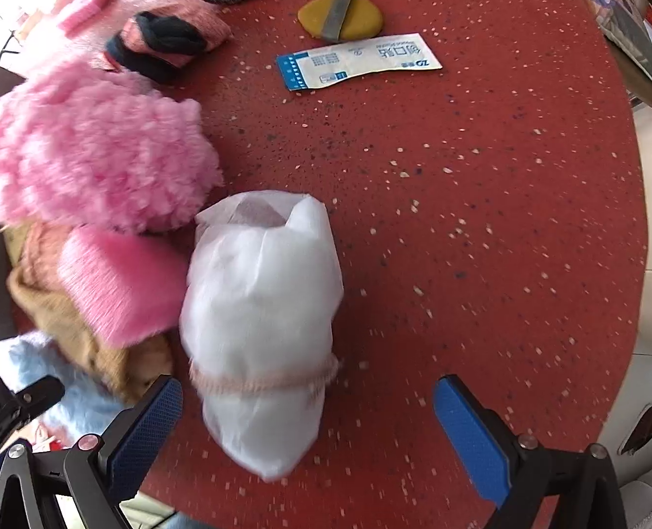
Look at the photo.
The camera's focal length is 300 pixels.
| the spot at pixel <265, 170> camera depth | 14.3 cm |
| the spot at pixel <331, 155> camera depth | 14.1 cm |
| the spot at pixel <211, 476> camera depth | 14.4 cm |
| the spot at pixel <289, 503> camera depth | 14.0 cm |
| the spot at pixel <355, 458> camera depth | 13.9 cm |
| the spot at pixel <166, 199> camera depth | 10.5 cm |
